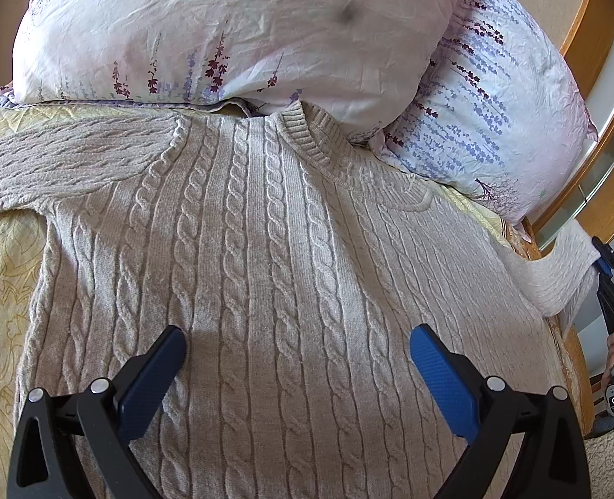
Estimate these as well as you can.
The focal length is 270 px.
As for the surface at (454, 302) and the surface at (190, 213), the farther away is the surface at (454, 302).
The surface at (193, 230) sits 14 cm from the camera.
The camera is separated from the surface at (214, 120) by 23 cm.
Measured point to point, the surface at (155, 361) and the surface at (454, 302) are 21 cm apart.
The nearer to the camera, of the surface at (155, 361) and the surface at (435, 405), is the surface at (155, 361).
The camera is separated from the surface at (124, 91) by 19 cm.
